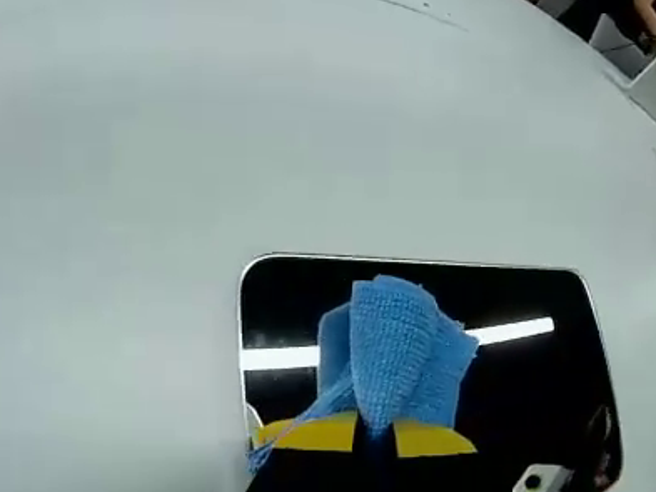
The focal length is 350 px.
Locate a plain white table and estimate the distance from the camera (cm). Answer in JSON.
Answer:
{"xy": [69, 214], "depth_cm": 14.0}

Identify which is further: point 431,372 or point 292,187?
point 292,187

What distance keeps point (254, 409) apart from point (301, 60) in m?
0.234

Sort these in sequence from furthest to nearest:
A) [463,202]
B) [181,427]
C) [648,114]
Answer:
[648,114], [463,202], [181,427]

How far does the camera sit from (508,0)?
0.716m

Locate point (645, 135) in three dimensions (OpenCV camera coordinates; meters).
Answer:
(0.791, -0.310, 0.598)

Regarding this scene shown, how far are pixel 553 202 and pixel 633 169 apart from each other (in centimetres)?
35.6

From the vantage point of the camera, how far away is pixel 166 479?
10.3cm

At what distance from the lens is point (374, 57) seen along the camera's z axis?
10.83 inches

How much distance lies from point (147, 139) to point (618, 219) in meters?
0.437

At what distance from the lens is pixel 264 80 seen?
0.219m

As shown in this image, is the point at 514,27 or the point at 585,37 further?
the point at 585,37

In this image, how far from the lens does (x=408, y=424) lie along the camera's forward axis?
105 millimetres

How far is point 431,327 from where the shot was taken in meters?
0.130

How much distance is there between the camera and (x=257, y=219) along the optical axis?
6.58 inches

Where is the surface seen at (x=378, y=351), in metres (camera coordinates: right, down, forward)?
(0.017, 0.037, 0.120)

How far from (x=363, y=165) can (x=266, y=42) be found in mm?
140

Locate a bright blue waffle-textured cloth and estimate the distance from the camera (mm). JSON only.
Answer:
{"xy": [394, 356], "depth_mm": 119}

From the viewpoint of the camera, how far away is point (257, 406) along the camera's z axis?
0.125m
